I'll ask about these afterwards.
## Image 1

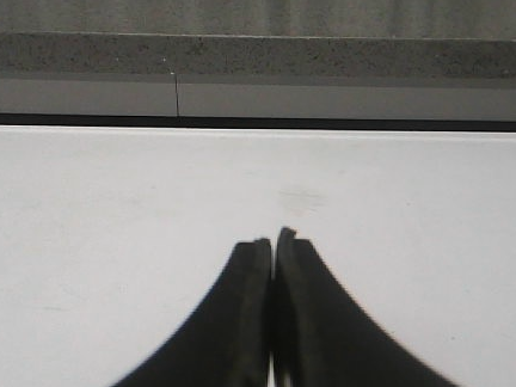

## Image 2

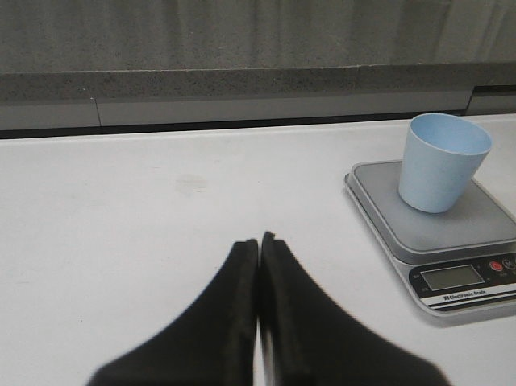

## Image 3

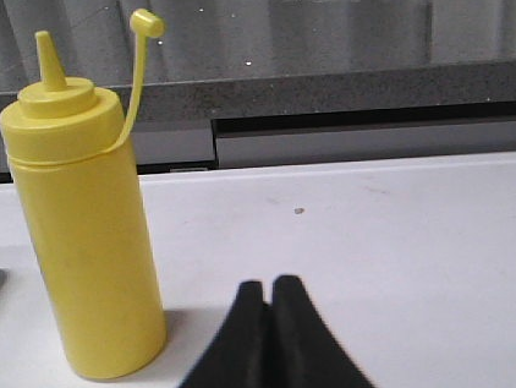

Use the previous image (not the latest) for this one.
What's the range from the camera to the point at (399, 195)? roughly 17.1 inches
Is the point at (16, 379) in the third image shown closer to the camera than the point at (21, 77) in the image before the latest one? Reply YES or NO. YES
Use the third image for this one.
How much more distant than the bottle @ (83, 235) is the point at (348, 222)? roughly 7.3 inches
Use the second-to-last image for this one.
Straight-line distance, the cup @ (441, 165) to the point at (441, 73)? roughly 11.8 inches
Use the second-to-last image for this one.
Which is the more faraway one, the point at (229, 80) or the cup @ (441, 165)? the point at (229, 80)
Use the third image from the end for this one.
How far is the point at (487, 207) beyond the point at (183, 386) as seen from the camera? roughly 15.5 inches
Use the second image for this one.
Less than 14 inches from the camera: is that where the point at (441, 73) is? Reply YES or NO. NO
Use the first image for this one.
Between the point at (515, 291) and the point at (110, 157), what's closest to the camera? the point at (515, 291)
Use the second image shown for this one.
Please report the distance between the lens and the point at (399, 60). roughly 23.5 inches
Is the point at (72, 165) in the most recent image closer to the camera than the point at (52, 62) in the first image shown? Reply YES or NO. YES
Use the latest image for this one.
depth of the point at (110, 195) roughly 12.5 inches
